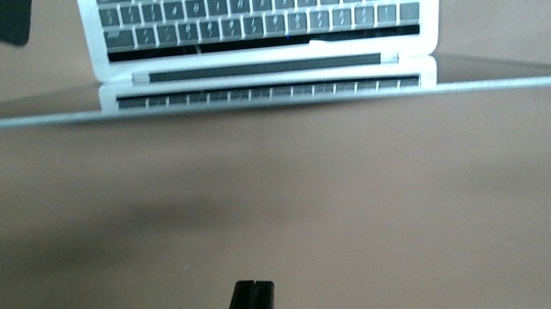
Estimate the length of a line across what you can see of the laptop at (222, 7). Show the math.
True size: about 30.4 cm
Opposite edges: (79, 7), (437, 7)
Size in pixels = 437 - 79 = 358 px
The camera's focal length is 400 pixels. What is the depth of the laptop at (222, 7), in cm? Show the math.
Distance from the camera = focal length * true size / size in pixels = 400 * 30.4 / 358 = 34.0 cm
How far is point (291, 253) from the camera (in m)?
0.416
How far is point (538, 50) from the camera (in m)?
0.344
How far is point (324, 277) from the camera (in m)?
0.425
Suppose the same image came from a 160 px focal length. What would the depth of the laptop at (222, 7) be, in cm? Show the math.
Distance from the camera = focal length * true size / size in pixels = 160 * 30.4 / 358 = 13.6 cm
